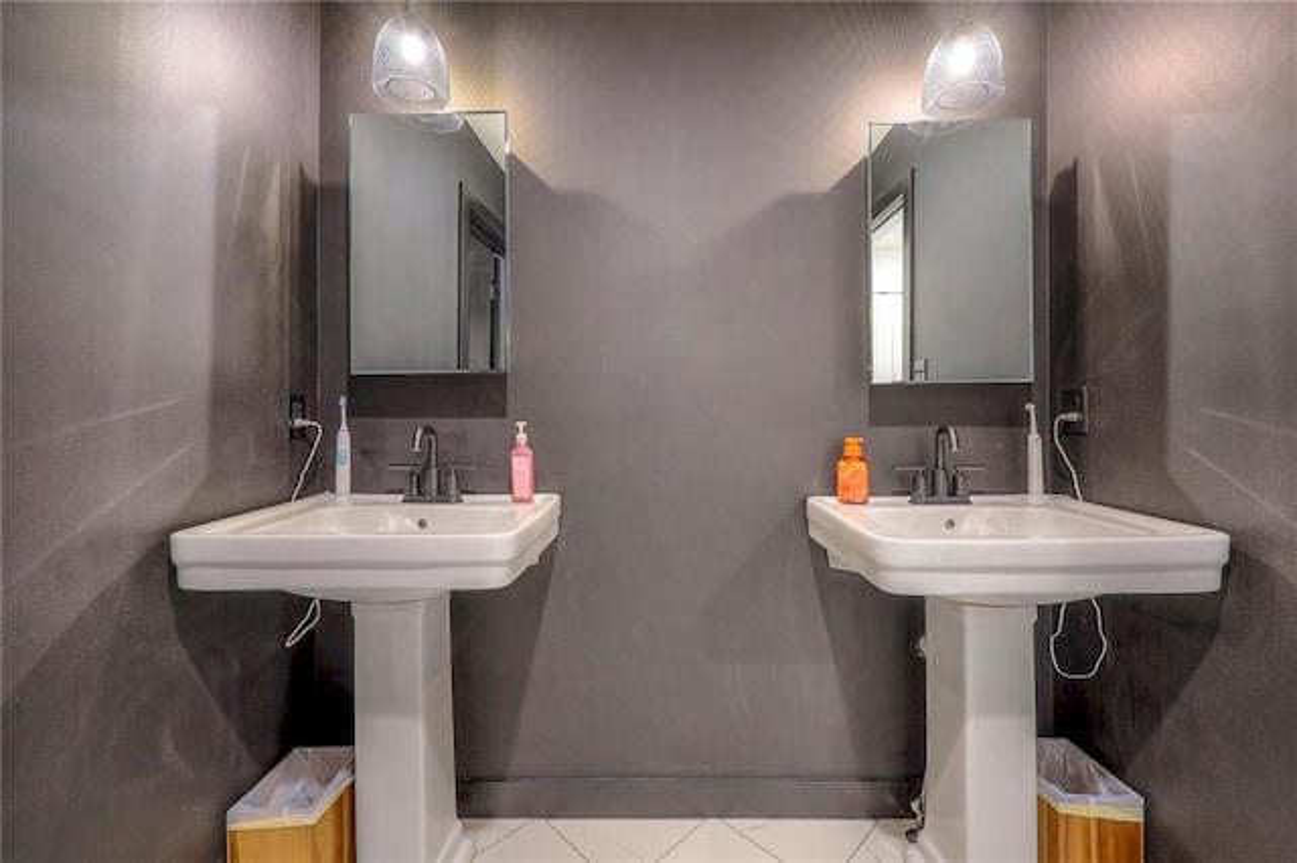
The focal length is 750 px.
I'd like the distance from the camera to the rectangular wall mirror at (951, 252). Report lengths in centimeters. 178.6 cm
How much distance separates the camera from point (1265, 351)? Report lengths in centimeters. 130.6 cm
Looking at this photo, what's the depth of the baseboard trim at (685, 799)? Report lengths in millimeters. 1825 mm
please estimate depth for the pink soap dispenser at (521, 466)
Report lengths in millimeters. 1758 mm
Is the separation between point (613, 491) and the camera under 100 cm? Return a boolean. false
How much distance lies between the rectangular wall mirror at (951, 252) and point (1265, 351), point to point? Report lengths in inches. 26.1 in
